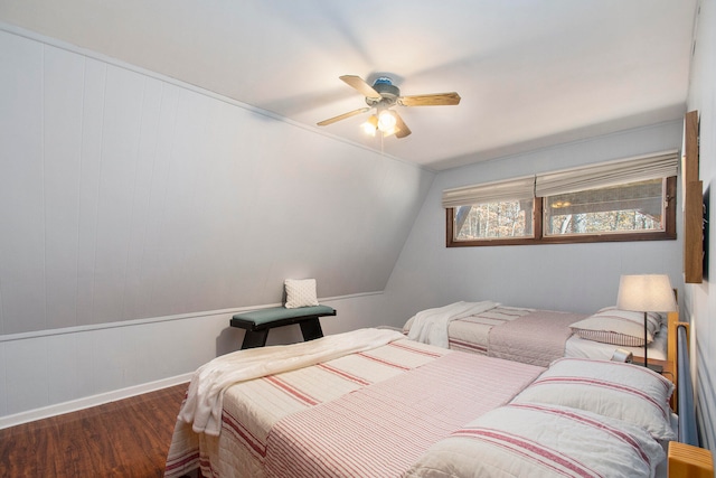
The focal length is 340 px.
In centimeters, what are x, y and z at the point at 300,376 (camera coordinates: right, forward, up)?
(-30, 175, -72)

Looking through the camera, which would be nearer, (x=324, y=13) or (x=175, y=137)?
(x=324, y=13)

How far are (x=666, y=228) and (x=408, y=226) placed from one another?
277cm

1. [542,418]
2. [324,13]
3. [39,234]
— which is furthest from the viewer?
[39,234]

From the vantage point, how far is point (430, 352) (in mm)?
2166

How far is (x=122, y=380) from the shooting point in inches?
115

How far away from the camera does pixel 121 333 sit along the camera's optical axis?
2955 mm

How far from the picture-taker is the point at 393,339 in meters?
2.42

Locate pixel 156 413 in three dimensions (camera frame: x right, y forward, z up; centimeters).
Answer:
(-159, 264, -137)

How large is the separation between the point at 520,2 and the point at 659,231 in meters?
2.70

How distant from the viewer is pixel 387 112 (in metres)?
2.18

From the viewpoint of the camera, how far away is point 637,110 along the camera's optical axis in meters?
2.77

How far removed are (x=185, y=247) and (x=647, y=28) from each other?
11.3 feet

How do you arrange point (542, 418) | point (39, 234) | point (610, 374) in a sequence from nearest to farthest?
point (542, 418)
point (610, 374)
point (39, 234)

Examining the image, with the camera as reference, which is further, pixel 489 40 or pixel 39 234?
pixel 39 234

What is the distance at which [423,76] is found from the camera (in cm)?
218

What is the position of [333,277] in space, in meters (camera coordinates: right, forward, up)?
(-0.32, 4.44, -0.50)

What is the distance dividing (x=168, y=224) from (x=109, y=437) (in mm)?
1540

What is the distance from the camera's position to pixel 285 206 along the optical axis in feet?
10.9

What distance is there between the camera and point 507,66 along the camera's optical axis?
2098 mm

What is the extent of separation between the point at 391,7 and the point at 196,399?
2109 mm

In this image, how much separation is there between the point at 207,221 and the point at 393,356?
6.33 ft

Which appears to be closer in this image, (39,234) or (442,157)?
(39,234)
